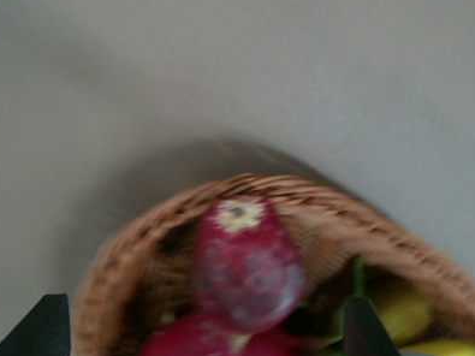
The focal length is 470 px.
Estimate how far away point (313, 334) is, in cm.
35.2
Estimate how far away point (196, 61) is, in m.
0.335
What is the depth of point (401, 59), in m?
0.354
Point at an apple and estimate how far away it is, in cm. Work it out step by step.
Position in the image: (247, 262)
Edge pixels: (209, 211), (277, 323)
Size in pixels = sqrt((277 - 209)^2 + (323 - 211)^2) = 131 px
Real size ≈ 7.8 cm
Distance = focal length * real size / size in pixels = 470 * 7.8 / 131 = 28.0 cm
